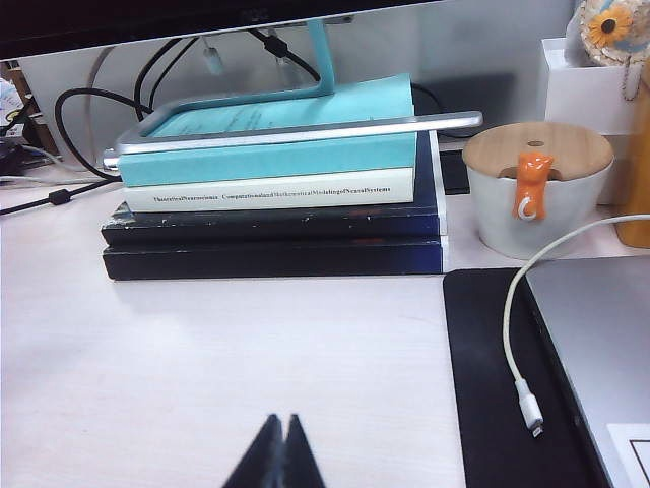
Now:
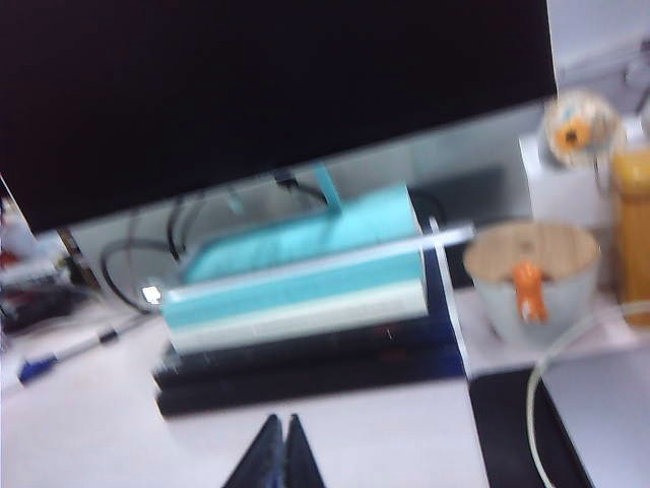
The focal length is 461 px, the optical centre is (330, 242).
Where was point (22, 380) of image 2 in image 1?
out of view
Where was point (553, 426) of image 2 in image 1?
[528, 326]
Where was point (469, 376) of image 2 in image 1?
[447, 270]
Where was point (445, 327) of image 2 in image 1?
[430, 217]
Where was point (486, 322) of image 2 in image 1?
[473, 226]
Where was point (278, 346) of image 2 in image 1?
[245, 216]
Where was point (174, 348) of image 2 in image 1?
[127, 204]
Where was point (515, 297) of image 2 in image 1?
[513, 193]
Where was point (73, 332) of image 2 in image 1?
[22, 189]
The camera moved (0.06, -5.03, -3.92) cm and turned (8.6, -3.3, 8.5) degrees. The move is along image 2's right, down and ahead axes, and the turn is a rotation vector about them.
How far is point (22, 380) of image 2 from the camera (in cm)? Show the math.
Same point in image 1: out of view, so can't triangulate
Depth ≈ 59.4 cm
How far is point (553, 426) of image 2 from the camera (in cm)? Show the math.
Same point in image 1: (528, 326)
Lens distortion: small
Without the rotation = (528, 326) rotated by (-8.6, 3.3, -8.5) degrees = (584, 368)
Shift in y = 368 - 426 = -58 px
Pixels from centre = 368 - 242 = 126 px
Depth = (focal length × move down - pixels from centre × move ahead) / shift = (461 × (-5.03) - 126 × (-3.92)) / (-58) = (-2318.83 - (-493.92)) / (-58) = -1824.91 / (-58) = 31.5 cm
